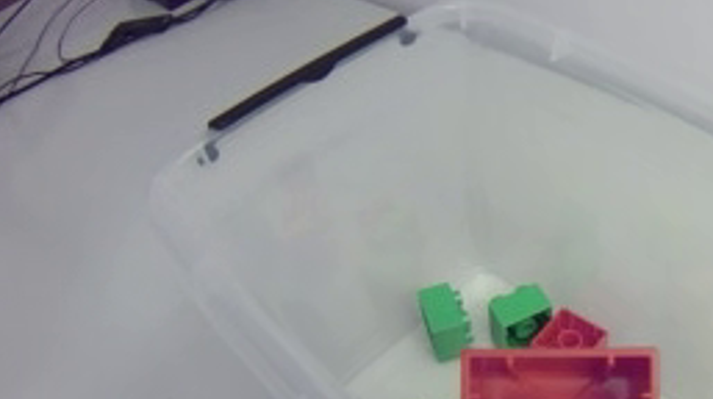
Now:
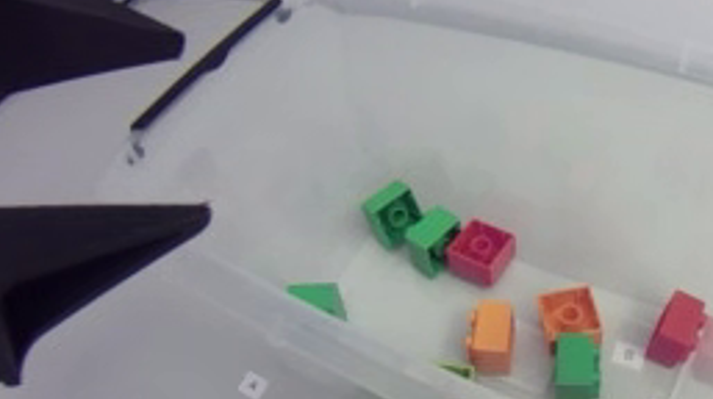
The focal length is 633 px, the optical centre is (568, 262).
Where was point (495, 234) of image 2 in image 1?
[587, 329]
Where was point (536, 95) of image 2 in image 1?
[671, 190]
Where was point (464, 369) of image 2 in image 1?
out of view
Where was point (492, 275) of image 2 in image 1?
hidden
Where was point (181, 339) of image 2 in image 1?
[230, 349]
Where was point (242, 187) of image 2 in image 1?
[323, 214]
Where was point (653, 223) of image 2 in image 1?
out of view
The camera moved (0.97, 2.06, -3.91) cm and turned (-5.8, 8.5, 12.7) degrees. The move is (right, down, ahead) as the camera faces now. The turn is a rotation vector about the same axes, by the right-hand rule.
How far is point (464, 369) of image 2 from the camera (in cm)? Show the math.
In image 1: out of view, so can't triangulate
Depth by eye ≈ 35.1 cm
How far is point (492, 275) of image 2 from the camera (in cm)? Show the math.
In image 1: hidden, so can't triangulate
Depth by eye ≈ 38.2 cm
